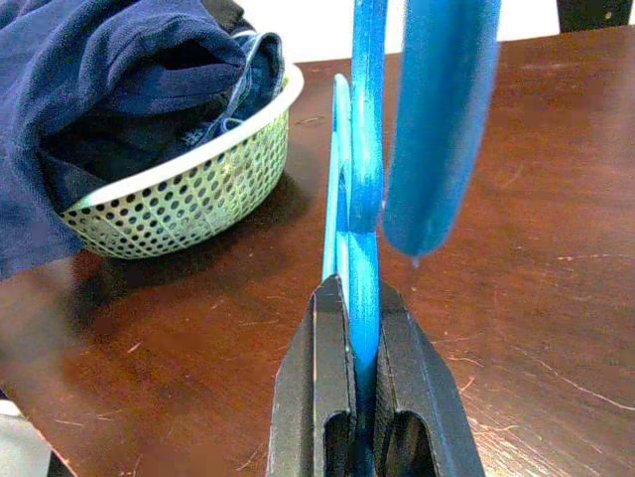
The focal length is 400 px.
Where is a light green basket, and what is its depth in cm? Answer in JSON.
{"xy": [164, 209], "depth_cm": 24.8}
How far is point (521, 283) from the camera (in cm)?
21.3
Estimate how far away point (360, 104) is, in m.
0.085
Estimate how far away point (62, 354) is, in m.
0.272
